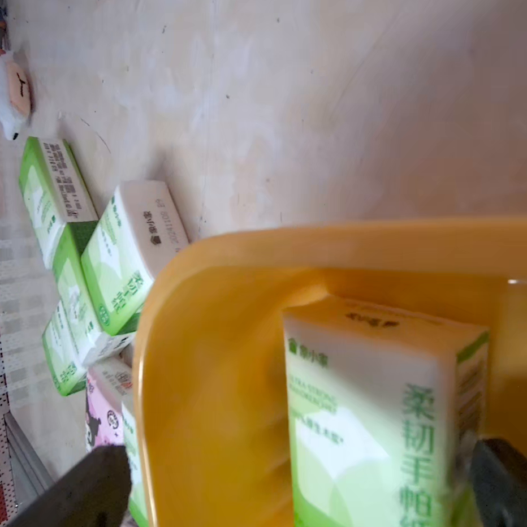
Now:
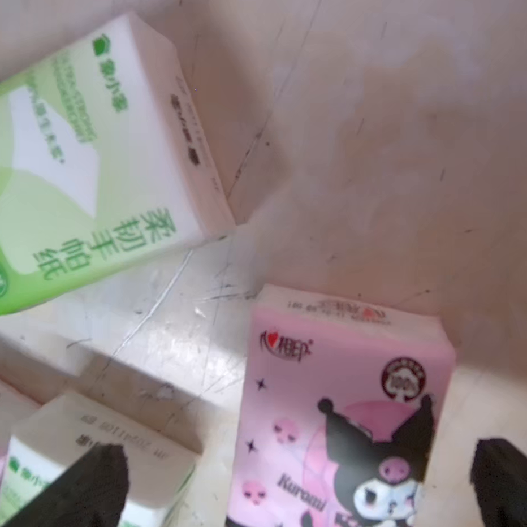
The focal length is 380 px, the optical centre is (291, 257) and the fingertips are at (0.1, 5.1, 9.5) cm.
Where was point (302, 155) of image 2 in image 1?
[219, 222]
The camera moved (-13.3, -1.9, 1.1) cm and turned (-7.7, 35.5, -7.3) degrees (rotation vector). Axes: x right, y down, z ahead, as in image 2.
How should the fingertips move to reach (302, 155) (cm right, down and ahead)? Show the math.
Match in image 1: (219, 222)
Lens distortion: small
Without the rotation = (219, 222) rotated by (7.7, -35.5, 7.3) degrees = (-100, 108)
Disparity in x = -100 - 302 = -402 px
Pixels from centre = -100 - 291 = -391 px
Depth = (focal length × move right - pixels from centre × move ahead) / disparity = (380 × (-13.3) - (-391) × 1.1) / (-402) = (-5054 - (-430.1)) / (-402) = -4623.9 / (-402) = 11.5 cm
Right of the camera ≈ 0.4 cm
Down from the camera ≈ -2.9 cm
From the fingertips = (right, down, depth) - fingertips = (0.4, -2.9, 11.5) - (0.1, 5.1, 9.5) = (0.3, -8.0, 2.0) cm
Would closing now pinch that exact spot? no
